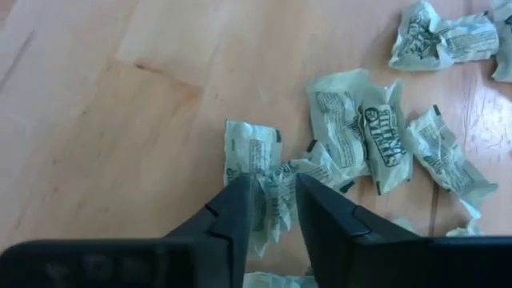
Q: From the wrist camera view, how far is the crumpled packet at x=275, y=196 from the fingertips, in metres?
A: 0.007 metres.
